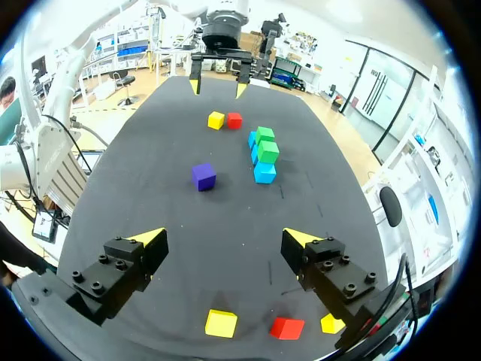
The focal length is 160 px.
<question>Tell which is farther away: the yellow cube @ <216, 118> or the green cube @ <267, 150>. Answer in a sentence.</question>
<answer>I'd go with the yellow cube.</answer>
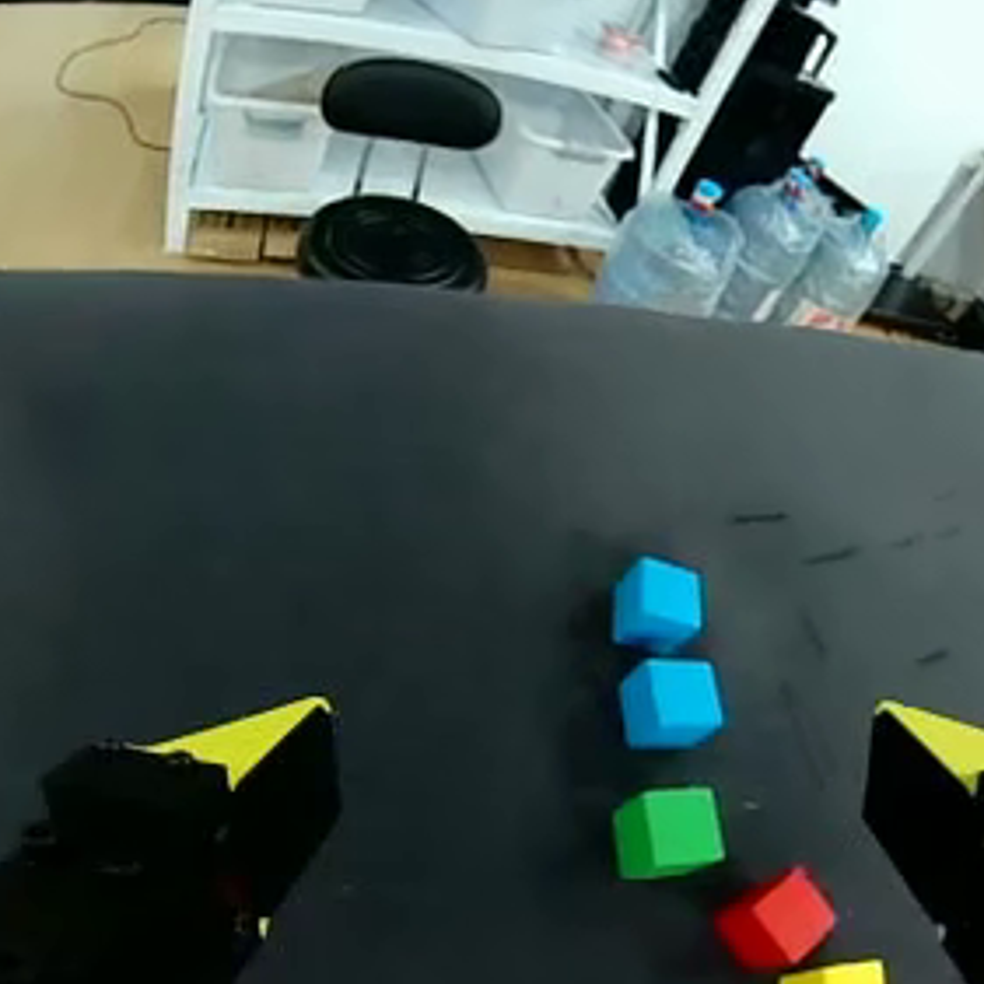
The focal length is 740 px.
<question>Tell which is farther away: the red cube @ <772, 926> or the blue cube @ <674, 705>. Answer in a sentence.</question>
<answer>I'd go with the blue cube.</answer>
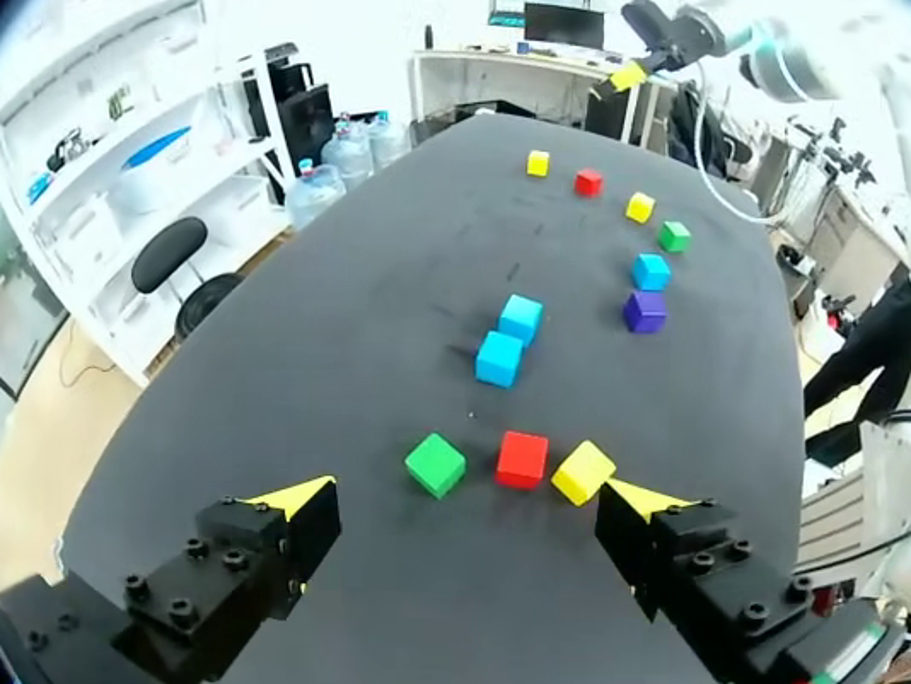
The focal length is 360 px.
<question>Tell which is farther away: the green cube @ <437, 464> or the purple cube @ <645, 309>. Answer in a sentence.</question>
<answer>I'd go with the purple cube.</answer>
